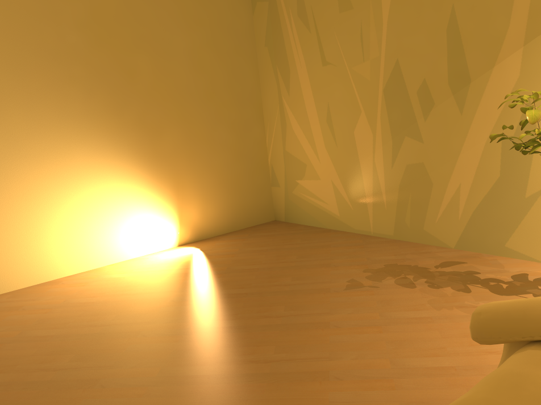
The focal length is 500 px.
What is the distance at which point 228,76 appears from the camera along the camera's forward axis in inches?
146

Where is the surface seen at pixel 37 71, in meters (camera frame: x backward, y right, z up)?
(-2.92, -1.35, 0.76)

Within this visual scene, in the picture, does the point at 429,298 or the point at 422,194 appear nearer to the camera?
the point at 429,298

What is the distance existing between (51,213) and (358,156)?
1.93 metres

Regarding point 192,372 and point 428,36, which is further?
point 428,36

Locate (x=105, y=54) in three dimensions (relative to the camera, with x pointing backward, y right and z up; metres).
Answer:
(-3.16, -1.03, 0.93)

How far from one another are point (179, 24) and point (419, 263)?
2.24 metres

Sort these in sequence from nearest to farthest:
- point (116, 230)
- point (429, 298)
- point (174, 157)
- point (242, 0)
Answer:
point (429, 298)
point (116, 230)
point (174, 157)
point (242, 0)

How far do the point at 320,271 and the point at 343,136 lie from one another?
41.2 inches

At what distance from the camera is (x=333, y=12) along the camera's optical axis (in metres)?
3.18

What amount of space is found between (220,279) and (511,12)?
1935 mm

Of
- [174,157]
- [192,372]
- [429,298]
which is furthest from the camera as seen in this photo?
[174,157]

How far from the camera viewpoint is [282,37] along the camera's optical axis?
142 inches

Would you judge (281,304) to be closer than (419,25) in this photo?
Yes

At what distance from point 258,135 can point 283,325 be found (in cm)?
214

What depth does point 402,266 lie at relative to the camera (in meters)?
2.61

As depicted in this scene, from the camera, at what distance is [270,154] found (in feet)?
13.0

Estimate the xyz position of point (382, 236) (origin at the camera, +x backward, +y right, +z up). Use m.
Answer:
(-3.22, 0.71, -0.22)

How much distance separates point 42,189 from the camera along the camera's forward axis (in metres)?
2.99

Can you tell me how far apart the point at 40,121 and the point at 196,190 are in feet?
3.69

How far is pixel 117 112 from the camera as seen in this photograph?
323cm

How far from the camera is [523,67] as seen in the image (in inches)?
92.4

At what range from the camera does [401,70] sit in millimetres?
2871
